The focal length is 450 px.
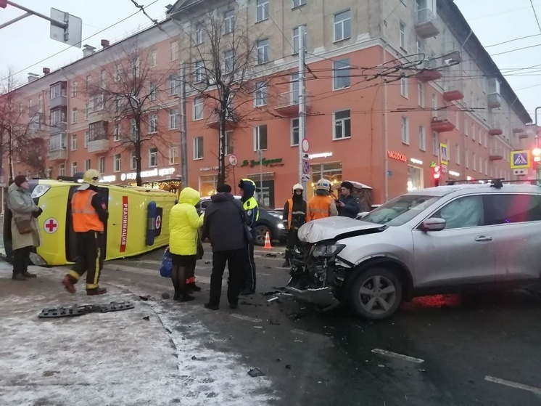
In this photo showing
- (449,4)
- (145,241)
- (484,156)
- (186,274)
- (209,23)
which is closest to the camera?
(186,274)

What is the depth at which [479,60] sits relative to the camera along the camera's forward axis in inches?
1506

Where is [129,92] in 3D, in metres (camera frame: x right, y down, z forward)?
(-7.90, -6.17, 25.23)

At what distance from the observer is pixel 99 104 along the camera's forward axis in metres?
26.2

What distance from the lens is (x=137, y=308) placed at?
5836mm

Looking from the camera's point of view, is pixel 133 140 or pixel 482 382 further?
pixel 133 140

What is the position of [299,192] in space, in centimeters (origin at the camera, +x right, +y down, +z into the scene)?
(55, -20, 870)

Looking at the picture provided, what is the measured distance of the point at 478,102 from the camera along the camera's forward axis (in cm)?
3997

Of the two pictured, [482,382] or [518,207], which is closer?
[482,382]

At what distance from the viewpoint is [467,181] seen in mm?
7500

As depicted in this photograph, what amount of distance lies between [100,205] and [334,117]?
19.5m

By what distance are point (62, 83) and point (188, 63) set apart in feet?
79.4

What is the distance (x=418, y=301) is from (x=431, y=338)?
1563 mm

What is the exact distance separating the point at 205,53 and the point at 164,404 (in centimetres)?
2418

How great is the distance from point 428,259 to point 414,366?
1661 millimetres

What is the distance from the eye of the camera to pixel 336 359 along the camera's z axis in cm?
416

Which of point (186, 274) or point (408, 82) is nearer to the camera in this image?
point (186, 274)

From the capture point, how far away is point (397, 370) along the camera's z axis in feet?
12.8

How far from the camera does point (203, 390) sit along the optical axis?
11.3 ft

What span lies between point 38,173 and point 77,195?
3990cm

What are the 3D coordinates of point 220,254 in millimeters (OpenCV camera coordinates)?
(-652, 667, 5836)

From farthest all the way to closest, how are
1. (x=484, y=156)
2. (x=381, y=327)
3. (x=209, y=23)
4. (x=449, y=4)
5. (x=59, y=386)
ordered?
(x=484, y=156)
(x=449, y=4)
(x=209, y=23)
(x=381, y=327)
(x=59, y=386)

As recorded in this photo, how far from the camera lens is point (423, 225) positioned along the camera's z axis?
5383mm
